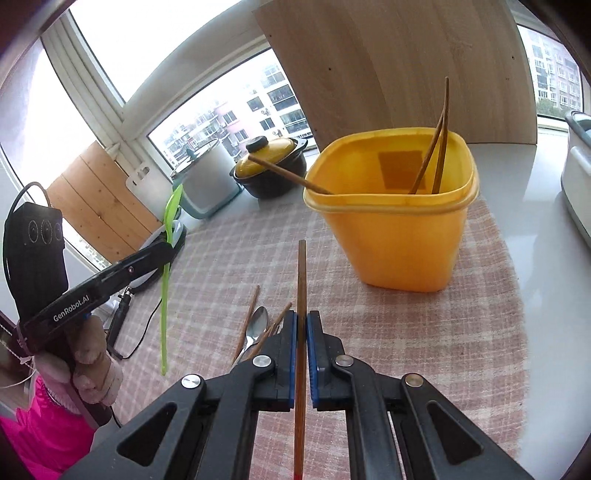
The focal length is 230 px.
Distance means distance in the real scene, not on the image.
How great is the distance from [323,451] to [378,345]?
0.127m

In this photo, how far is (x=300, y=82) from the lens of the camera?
366mm

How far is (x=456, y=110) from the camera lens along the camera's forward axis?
0.300m

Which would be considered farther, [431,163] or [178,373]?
[178,373]

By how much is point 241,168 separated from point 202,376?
0.408 m

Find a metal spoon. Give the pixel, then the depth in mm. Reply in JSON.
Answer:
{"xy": [259, 322], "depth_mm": 288}

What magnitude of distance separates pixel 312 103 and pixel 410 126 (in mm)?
208

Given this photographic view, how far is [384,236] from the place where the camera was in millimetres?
166

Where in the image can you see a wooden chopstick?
(301, 280)

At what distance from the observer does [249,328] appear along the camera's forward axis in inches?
11.46

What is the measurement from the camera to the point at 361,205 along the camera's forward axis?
5.77 inches

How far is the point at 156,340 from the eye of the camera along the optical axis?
1.215ft

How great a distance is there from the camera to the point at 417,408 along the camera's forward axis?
0.051 m

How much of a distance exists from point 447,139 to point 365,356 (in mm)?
229

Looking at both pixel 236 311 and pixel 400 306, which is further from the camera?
pixel 236 311

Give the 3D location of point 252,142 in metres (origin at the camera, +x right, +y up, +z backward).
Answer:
(-0.098, 0.246, -0.438)

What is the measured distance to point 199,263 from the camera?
45.9 centimetres

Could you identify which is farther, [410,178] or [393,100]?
[393,100]

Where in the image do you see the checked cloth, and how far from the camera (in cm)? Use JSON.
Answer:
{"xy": [221, 250], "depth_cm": 44.9}

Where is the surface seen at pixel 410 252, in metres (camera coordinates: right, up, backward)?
(0.092, 0.004, -0.170)
